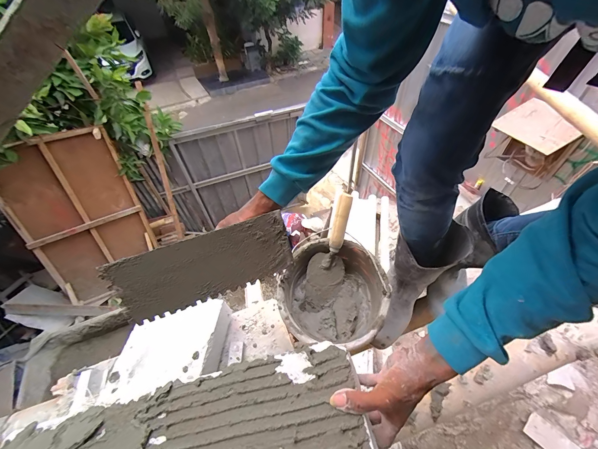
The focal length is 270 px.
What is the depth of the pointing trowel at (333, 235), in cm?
63.1
